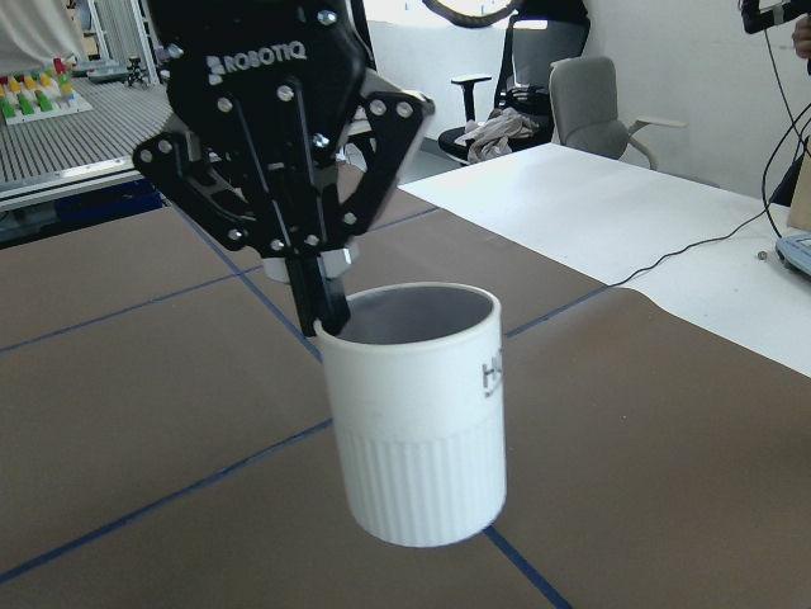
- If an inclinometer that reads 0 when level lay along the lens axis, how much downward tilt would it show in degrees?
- 31°
